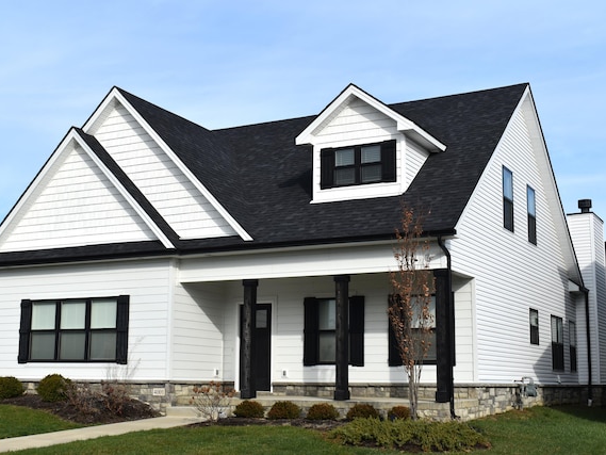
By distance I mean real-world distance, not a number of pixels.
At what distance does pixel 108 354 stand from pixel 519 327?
10.9 meters

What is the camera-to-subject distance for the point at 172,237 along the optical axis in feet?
70.8

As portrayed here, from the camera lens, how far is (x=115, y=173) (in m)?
22.6

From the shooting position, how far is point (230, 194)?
23.0 metres

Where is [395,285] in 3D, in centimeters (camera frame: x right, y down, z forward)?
(176, 109, 1647)

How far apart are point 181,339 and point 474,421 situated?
24.1ft

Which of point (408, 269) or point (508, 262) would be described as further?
point (508, 262)

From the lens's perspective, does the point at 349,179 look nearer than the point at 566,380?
Yes

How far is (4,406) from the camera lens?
63.6 feet

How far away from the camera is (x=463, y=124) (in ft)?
77.6

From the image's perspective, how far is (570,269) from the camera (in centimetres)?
2966

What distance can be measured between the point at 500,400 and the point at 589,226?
10523 millimetres

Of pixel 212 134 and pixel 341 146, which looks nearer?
pixel 341 146

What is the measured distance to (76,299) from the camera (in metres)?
22.5

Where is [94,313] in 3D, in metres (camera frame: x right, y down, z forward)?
(-5.37, 2.22, 22.15)

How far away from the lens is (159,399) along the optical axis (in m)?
20.7

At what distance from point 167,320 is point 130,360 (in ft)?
4.74

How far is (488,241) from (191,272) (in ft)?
24.2

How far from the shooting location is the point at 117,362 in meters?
21.4

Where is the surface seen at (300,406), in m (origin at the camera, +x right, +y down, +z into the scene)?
(-0.05, 3.90, 18.85)

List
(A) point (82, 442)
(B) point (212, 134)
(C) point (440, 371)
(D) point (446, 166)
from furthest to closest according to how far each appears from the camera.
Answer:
1. (B) point (212, 134)
2. (D) point (446, 166)
3. (C) point (440, 371)
4. (A) point (82, 442)

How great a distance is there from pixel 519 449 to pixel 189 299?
9.68 m

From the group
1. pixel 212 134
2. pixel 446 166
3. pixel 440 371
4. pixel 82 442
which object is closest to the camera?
pixel 82 442
